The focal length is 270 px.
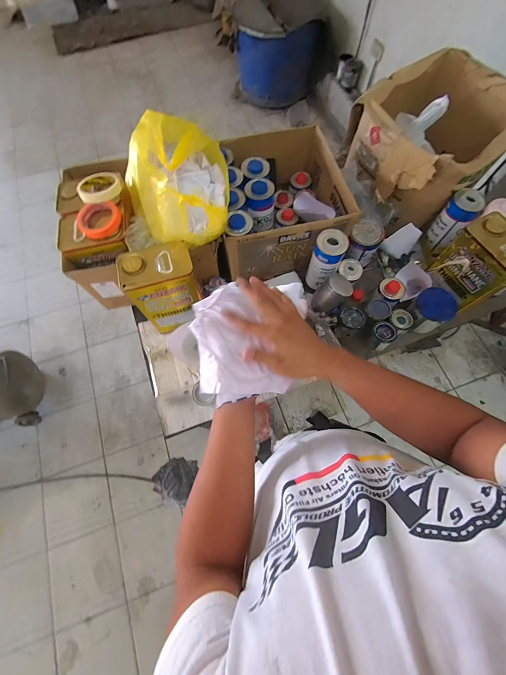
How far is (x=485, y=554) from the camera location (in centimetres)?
18.6

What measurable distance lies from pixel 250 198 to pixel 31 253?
5.369 ft

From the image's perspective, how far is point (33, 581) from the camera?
115.7 cm

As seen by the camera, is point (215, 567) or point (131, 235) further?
point (131, 235)

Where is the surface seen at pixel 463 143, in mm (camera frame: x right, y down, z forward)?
(706, -651, 923)

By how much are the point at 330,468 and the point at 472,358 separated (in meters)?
1.616

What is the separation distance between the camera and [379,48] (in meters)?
1.736

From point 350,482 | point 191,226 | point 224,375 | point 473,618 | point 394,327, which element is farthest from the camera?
point 394,327

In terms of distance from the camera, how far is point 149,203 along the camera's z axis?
680mm

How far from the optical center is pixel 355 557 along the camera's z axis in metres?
0.221

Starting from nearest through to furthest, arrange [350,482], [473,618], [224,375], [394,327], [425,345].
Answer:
[473,618] → [350,482] → [224,375] → [394,327] → [425,345]

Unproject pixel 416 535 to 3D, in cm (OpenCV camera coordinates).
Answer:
(13.1, 15.9, 22.0)

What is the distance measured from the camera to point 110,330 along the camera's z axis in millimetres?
1564

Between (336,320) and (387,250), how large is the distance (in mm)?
367

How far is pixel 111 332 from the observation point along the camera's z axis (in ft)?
5.116

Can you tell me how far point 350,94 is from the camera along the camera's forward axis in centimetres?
198.8

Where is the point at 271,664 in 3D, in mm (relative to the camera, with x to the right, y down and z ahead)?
(12, 205, 173)

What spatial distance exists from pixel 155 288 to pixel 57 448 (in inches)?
48.41

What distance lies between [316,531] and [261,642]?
91mm

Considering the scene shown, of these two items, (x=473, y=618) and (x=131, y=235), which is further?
(x=131, y=235)

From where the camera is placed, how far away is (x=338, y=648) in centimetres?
16.6

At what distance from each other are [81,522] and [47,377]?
2.423 feet
